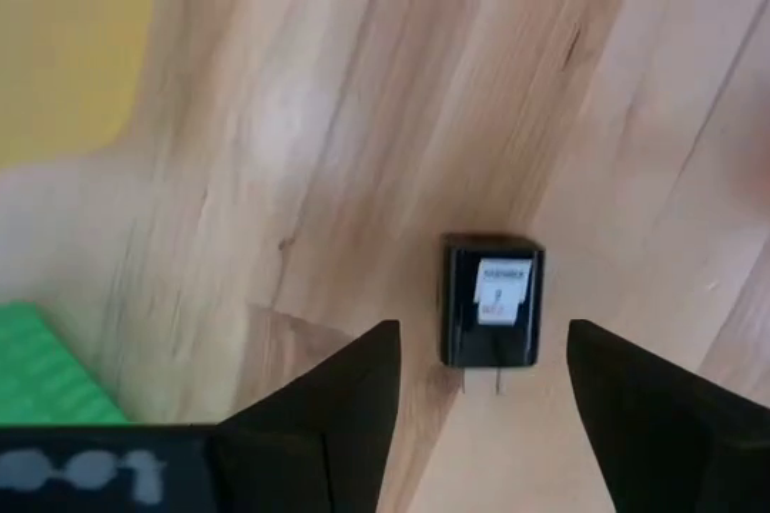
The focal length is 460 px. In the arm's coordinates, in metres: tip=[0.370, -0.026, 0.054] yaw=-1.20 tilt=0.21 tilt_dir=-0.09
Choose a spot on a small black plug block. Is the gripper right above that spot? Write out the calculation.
Small black plug block: at (489, 302)
Where the gripper would land: (472, 310)
Gap right in the picture ≈ 0.005 m
Gap up in the picture ≈ 0.002 m
Picture right, in the arm's axes = (cos(yaw), sin(yaw)) = (cos(-1.20), sin(-1.20)) = (0.362, -0.932)
Picture up, in the arm's axes = (-sin(yaw), cos(yaw)) = (0.932, 0.362)
Move = gap right × picture right + gap up × picture up = 0.005 × (0.362, -0.932) + 0.002 × (0.932, 0.362) = (0.004, -0.004) m
Goal = tip + move = (0.370, -0.026) + (0.004, -0.004) = (0.374, -0.030) m
Length of the move = √(0.004² + (-0.004)²) = 0.006 m
Lined up (within 0.02 m)? 0.006 < 0.02, so yes
